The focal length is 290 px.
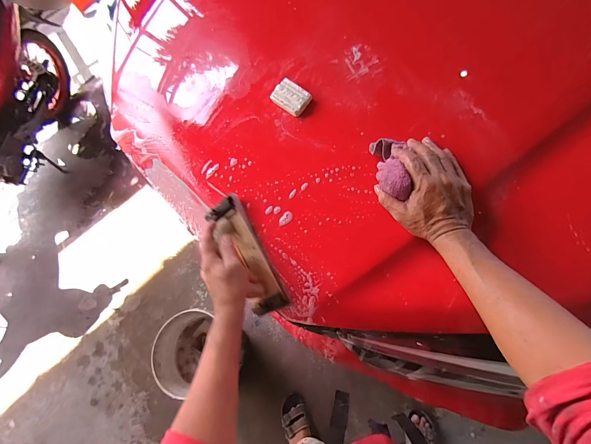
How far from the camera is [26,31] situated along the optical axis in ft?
5.68

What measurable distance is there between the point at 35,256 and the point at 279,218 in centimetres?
192.2

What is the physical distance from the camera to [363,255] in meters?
0.48

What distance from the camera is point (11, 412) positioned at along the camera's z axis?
1.37 metres

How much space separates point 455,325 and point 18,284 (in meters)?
2.18

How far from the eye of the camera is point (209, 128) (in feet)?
1.98

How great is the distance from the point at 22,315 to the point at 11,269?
337mm

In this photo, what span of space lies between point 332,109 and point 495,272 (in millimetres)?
367

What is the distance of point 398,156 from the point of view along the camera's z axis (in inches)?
17.91

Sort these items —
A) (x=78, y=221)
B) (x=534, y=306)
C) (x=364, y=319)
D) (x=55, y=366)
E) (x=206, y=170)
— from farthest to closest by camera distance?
(x=78, y=221)
(x=55, y=366)
(x=206, y=170)
(x=364, y=319)
(x=534, y=306)

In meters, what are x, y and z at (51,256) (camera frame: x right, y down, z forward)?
(-1.393, 0.195, 1.660)

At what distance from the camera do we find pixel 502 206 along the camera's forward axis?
0.46 m

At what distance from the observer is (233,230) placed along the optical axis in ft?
1.80

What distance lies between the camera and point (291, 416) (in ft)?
3.88

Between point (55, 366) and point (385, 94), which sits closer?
point (385, 94)

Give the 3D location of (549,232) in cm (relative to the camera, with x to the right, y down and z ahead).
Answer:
(38.1, 1.6, 43.5)

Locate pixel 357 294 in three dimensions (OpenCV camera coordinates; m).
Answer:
(0.103, 0.122, 0.486)

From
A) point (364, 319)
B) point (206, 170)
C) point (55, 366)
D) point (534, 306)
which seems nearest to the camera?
point (534, 306)

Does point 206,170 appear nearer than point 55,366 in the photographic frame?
Yes

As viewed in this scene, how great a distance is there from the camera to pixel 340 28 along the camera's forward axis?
57.4 cm

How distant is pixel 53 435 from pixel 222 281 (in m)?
1.55

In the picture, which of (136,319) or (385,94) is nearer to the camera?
(385,94)

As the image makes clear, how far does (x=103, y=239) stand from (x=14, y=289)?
0.56 meters
